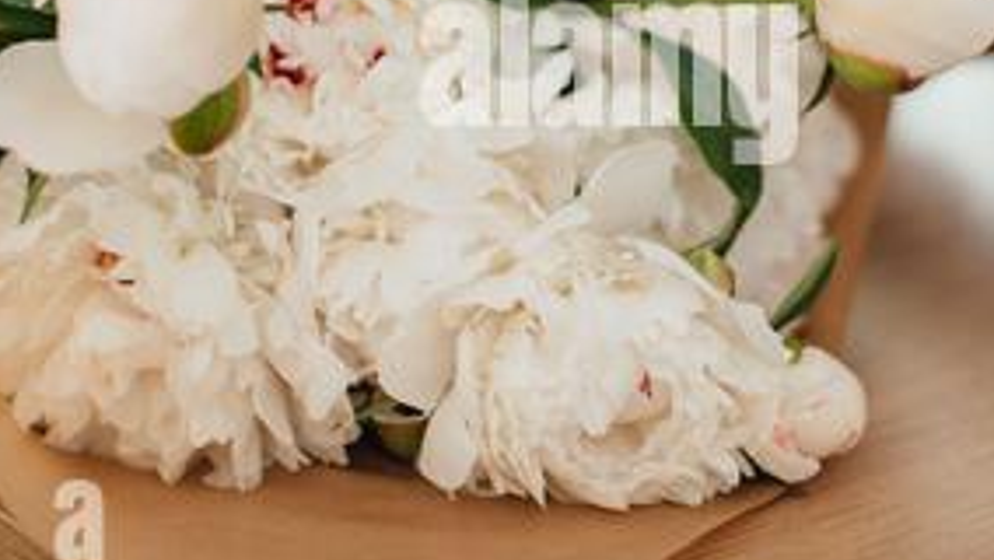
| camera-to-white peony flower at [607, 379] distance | 0.897 meters |
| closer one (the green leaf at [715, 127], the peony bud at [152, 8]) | the peony bud |
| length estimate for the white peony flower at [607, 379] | 0.139 meters |
